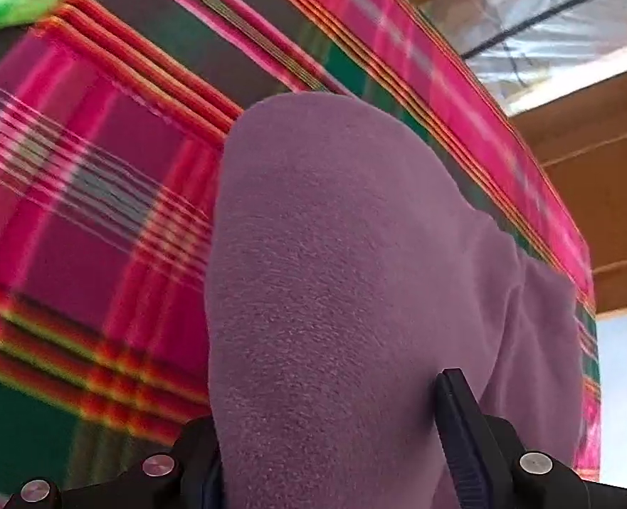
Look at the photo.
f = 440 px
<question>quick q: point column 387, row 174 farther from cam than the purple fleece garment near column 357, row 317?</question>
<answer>Yes</answer>
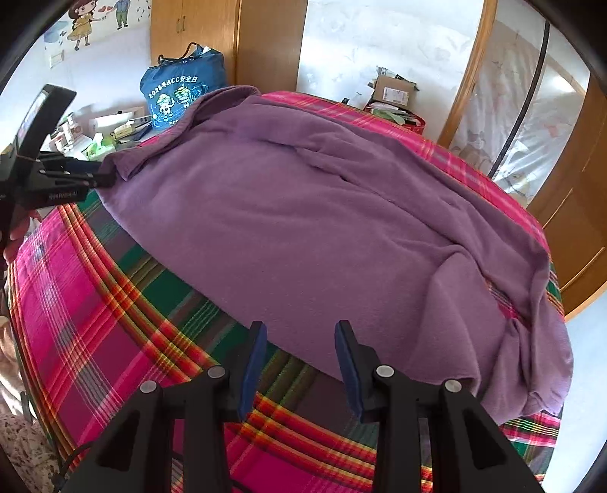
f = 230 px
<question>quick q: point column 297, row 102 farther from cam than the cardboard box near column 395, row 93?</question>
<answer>No</answer>
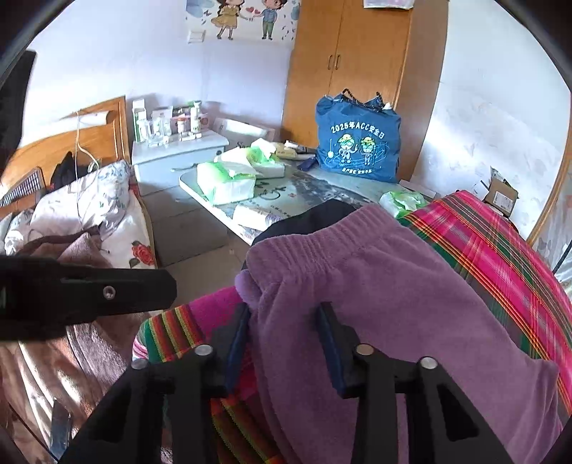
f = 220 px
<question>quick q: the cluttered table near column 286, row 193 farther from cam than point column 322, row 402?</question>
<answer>Yes</answer>
